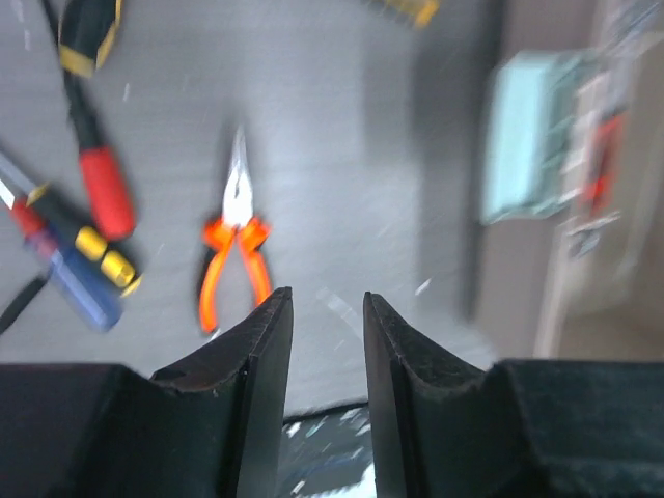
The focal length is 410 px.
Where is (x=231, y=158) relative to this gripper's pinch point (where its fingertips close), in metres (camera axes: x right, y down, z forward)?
(-0.068, -0.082, 0.136)

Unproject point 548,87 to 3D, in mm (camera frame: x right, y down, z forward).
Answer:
(120, -91, 224)

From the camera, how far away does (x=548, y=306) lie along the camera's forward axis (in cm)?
27.4

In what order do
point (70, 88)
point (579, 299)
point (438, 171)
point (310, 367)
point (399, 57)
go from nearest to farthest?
point (70, 88) → point (399, 57) → point (438, 171) → point (310, 367) → point (579, 299)

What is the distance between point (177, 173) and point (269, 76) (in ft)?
0.300

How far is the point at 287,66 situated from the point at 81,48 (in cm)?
12.1

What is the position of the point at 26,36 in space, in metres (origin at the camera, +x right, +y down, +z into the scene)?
(-0.176, -0.123, 0.232)

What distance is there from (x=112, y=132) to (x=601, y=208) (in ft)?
1.360

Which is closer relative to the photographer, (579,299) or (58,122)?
(58,122)

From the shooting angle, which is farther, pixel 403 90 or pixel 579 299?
pixel 579 299

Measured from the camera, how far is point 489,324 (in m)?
0.362

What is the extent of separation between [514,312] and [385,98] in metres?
0.192

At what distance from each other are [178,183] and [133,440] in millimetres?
268

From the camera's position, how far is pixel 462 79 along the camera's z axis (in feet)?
1.015

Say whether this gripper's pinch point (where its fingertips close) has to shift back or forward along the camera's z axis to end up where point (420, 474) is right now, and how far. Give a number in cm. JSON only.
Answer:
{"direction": "back", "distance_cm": 8.2}

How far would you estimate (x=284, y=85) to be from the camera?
278mm

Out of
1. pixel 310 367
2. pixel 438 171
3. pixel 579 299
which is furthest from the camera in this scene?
pixel 579 299

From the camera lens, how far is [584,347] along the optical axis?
1.244 feet

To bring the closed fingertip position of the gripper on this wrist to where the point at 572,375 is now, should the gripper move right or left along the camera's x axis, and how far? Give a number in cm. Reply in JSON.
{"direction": "right", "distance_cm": 2.3}

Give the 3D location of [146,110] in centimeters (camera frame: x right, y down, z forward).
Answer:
(-12.0, -9.1, 26.1)

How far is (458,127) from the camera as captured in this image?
1.059 ft

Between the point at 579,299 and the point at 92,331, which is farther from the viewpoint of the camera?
the point at 579,299

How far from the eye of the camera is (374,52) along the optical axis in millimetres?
285

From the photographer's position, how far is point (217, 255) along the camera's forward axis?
0.955 ft

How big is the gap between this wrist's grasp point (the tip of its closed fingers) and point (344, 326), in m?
0.222

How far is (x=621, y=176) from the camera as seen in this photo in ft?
1.236

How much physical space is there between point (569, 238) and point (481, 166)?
4.39 inches
